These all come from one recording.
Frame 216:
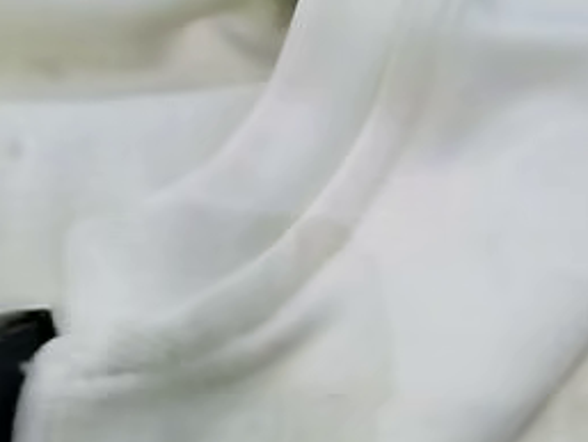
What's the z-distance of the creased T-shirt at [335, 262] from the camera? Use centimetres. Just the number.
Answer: 9.8
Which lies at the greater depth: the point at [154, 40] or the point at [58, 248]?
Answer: point at [154, 40]
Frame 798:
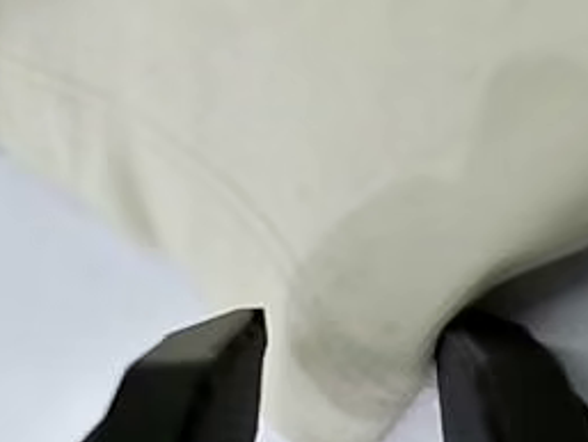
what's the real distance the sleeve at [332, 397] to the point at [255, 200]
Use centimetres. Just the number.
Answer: 3.2
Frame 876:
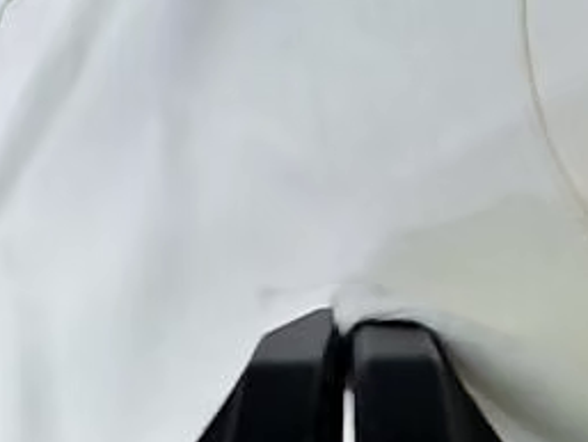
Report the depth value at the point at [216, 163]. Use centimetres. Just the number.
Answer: 19.2
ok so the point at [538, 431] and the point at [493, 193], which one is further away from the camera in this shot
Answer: point at [493, 193]
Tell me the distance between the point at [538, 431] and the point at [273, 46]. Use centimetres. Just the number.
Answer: 12.8
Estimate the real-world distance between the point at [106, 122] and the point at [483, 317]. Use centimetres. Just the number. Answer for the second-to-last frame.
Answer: 8.0
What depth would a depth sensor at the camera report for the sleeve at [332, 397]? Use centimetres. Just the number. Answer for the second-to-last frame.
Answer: 9.7
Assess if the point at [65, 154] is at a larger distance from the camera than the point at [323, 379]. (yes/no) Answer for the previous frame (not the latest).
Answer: Yes
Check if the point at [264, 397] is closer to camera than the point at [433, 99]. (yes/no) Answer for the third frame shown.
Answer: Yes
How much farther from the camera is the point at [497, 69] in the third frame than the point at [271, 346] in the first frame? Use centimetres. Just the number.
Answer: 4.7
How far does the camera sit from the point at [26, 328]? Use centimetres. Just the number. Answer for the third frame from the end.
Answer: 8.8
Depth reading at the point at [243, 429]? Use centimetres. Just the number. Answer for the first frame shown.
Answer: 8.5
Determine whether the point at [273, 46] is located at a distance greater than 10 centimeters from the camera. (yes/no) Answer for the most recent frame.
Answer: Yes
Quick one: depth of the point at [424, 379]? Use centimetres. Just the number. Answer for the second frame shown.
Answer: 8.6
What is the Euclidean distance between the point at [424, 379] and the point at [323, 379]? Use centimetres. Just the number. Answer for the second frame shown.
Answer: 1.7
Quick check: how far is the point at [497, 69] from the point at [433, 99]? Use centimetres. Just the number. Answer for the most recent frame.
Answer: 1.6
